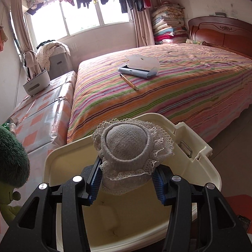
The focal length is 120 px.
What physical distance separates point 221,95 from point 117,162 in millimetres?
529

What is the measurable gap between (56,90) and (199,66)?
2.205 feet

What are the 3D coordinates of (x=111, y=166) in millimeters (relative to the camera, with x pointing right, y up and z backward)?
(-11, -32, -91)

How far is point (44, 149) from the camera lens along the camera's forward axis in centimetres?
19.8

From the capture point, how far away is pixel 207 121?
418mm

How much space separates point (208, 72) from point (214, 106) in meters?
0.139

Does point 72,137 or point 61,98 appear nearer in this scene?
point 72,137

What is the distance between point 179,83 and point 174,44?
1533mm

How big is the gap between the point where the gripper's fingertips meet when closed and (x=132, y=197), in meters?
0.176

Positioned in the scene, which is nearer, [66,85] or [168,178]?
[168,178]

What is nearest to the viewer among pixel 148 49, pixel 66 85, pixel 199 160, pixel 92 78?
pixel 199 160

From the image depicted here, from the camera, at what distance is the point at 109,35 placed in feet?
6.715

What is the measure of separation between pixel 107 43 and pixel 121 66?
226.7 centimetres

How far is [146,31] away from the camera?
198.1 cm

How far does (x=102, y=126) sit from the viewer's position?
12.3 centimetres

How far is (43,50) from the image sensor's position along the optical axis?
4.364ft

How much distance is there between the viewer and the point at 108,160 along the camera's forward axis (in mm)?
93

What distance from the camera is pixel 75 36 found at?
1812mm

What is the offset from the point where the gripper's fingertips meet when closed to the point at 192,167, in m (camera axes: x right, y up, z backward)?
(0.093, -0.020, -0.013)

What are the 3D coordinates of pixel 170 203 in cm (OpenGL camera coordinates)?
(2.9, -5.0, -6.1)

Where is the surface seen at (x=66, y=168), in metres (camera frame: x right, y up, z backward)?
(-0.106, -0.076, -0.186)

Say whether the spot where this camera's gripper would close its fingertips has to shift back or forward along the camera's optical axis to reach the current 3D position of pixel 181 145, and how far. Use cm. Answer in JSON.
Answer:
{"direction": "forward", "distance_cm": 3.5}

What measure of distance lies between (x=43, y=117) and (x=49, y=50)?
194.0cm

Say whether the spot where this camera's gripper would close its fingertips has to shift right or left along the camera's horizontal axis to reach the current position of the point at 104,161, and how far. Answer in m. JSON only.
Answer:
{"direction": "left", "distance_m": 0.019}

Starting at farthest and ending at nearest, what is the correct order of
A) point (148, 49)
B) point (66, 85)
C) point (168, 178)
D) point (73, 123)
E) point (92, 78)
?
point (148, 49), point (66, 85), point (92, 78), point (73, 123), point (168, 178)

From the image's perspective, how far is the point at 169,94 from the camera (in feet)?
0.976

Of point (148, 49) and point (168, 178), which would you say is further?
point (148, 49)
